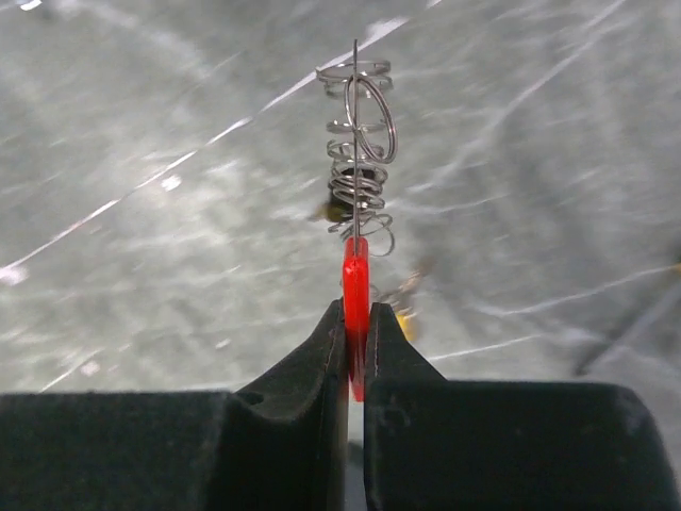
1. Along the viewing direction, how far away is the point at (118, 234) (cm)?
The depth is 31.6 centimetres.
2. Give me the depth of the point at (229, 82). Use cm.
The point at (229, 82) sits about 29.2 centimetres away.
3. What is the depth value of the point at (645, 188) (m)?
Close to 0.279 metres.
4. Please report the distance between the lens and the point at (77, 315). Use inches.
Somewhere near 12.9 inches.
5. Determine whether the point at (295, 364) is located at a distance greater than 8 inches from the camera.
No.
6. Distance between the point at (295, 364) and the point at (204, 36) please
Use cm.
About 26.1 centimetres, straight-line.
